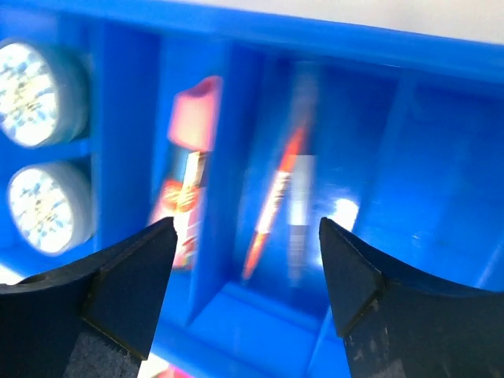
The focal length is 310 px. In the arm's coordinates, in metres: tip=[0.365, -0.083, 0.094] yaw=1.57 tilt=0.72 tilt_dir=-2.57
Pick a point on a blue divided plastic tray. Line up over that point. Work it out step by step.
Blue divided plastic tray: pixel (408, 143)
Spot straight below the gripper: (295, 188)
Error right in the picture ≈ 0.066 m
Error up in the picture ≈ 0.034 m
Picture right, in the arm's axes = (cos(yaw), sin(yaw)) = (cos(1.57), sin(1.57)) = (0.001, 1.000)
Picture up, in the arm's axes = (-sin(yaw), cos(yaw)) = (-1.000, 0.001)
Move = error right × picture right + error up × picture up = 0.066 × (0.001, 1.000) + 0.034 × (-1.000, 0.001) = (-0.034, 0.066) m
New position = tip + move = (0.365, -0.083) + (-0.034, 0.066) = (0.331, -0.017) m
Length of the move = √((-0.034)² + 0.066²) = 0.074 m
Lined up to begin with (within 0.02 m)? 0.074 ≥ 0.02, so no
